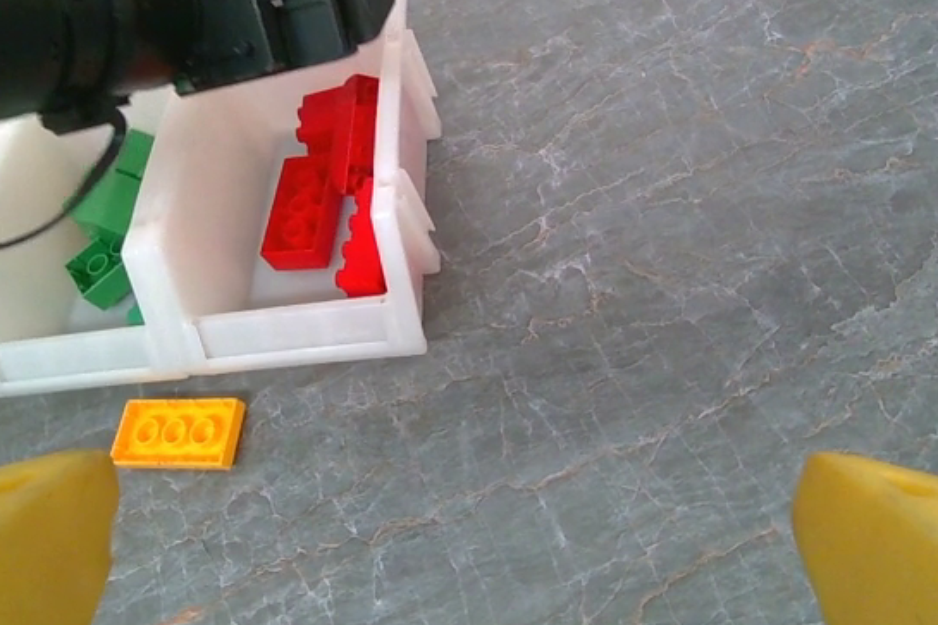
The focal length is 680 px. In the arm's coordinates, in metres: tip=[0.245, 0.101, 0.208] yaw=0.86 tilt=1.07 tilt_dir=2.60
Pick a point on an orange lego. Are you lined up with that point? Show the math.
Orange lego: pixel (191, 434)
Where the gripper would land if lowered vertically: (613, 605)
Error right in the image ≈ -0.188 m
Error up in the image ≈ 0.076 m
Image right, in the arm's axes = (cos(yaw), sin(yaw)) = (cos(0.86), sin(0.86)) = (0.652, 0.758)
Image up, in the arm's axes = (-sin(yaw), cos(yaw)) = (-0.758, 0.652)
Move = error right × image right + error up × image up = -0.188 × (0.652, 0.758) + 0.076 × (-0.758, 0.652) = (-0.180, -0.093) m
Goal = tip + move = (0.245, 0.101) + (-0.180, -0.093) = (0.065, 0.008) m
Distance to move = √((-0.180)² + (-0.093)²) = 0.203 m
Lined up (within 0.02 m)? 0.203 ≥ 0.02, so no
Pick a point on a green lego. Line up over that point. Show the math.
Green lego: pixel (98, 272)
Where the gripper would land if lowered vertically: (613, 605)
Error right in the image ≈ -0.260 m
Error up in the image ≈ 0.168 m
Image right, in the arm's axes = (cos(yaw), sin(yaw)) = (cos(0.86), sin(0.86)) = (0.652, 0.758)
Image up, in the arm's axes = (-sin(yaw), cos(yaw)) = (-0.758, 0.652)
Move = error right × image right + error up × image up = -0.260 × (0.652, 0.758) + 0.168 × (-0.758, 0.652) = (-0.297, -0.088) m
Goal = tip + move = (0.245, 0.101) + (-0.297, -0.088) = (-0.052, 0.013) m
Distance to move = √((-0.297)² + (-0.088)²) = 0.310 m
Lined up before moving (within 0.02 m)? 0.310 ≥ 0.02, so no
